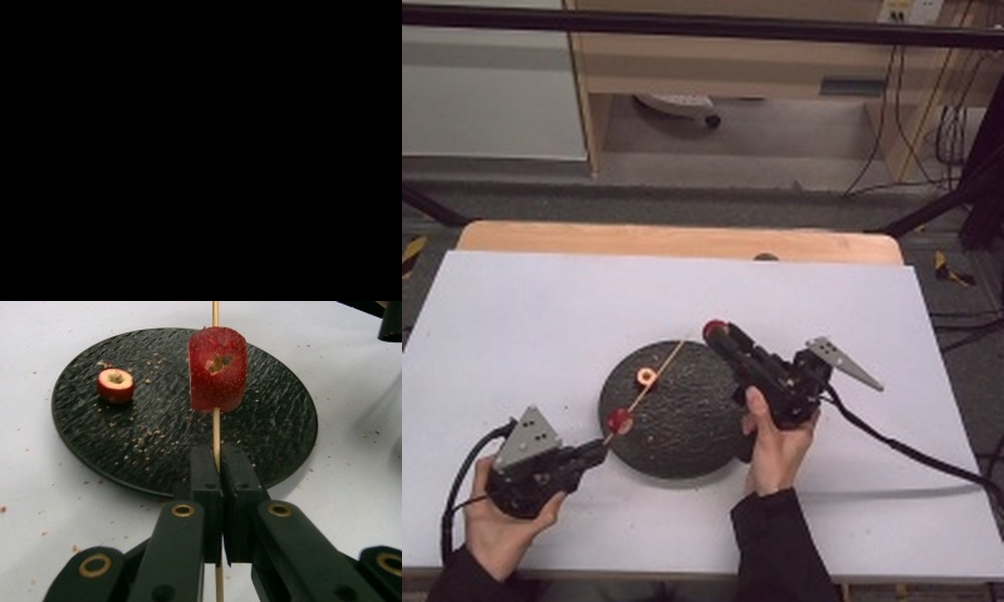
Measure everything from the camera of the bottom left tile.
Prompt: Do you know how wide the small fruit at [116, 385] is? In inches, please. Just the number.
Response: 1.1

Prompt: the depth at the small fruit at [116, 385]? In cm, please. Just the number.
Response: 20.7

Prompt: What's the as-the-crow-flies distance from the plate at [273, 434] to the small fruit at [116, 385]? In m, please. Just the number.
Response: 0.126

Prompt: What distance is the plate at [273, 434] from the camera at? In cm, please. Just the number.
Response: 21.0

